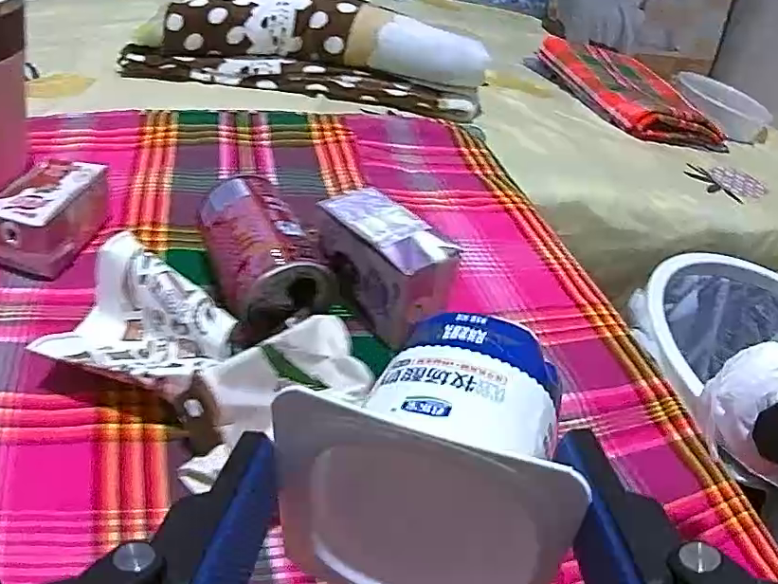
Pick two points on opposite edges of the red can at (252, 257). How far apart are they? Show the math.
Actual span: about 4.8 cm
Edge pixels: (217, 279), (304, 227)
Span in pixels = sqrt((304 - 217)^2 + (279 - 227)^2) = 101 px
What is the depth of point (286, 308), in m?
0.268
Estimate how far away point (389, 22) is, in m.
0.716
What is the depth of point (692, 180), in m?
0.786
